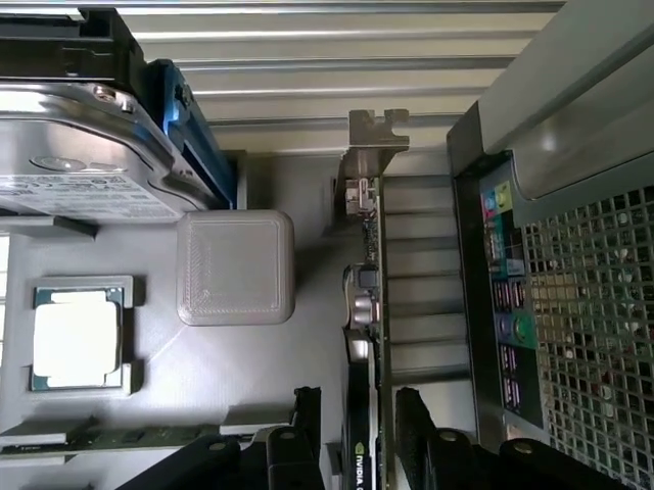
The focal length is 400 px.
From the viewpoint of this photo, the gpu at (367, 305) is 166 mm away.
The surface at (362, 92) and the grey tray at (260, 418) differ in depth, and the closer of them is the grey tray at (260, 418).
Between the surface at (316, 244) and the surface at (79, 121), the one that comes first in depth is the surface at (79, 121).
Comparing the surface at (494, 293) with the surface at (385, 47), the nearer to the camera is the surface at (494, 293).
